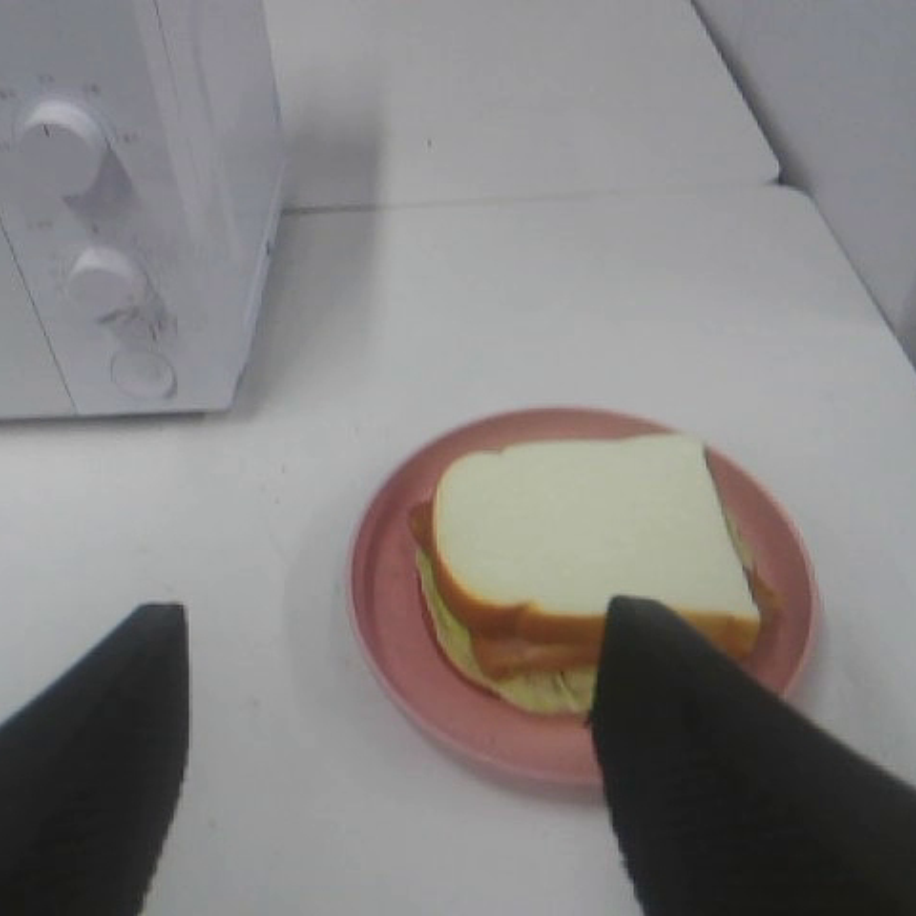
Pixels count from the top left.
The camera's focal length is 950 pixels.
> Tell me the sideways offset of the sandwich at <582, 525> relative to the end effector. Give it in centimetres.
9.1cm right
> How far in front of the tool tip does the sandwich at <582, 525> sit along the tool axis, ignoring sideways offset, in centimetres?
27.7cm
